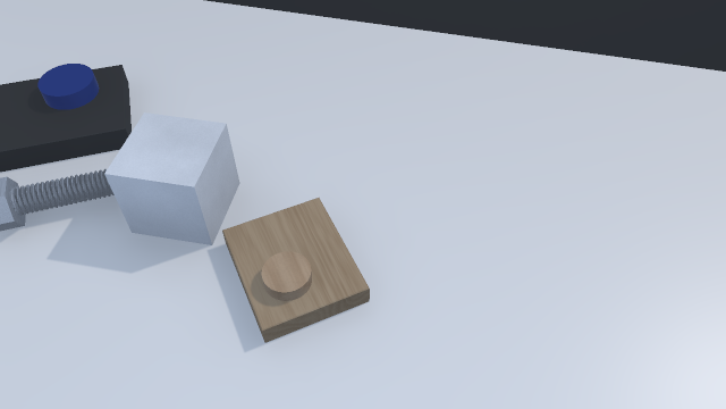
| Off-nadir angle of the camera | 41 degrees |
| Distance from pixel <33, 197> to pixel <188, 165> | 4 in |
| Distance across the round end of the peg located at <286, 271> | 1 in |
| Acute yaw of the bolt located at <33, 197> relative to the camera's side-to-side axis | 17 degrees |
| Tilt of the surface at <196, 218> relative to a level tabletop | 90 degrees |
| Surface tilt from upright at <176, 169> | 90 degrees |
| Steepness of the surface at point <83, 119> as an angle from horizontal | 0 degrees |
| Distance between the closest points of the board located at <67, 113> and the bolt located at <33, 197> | 1 in |
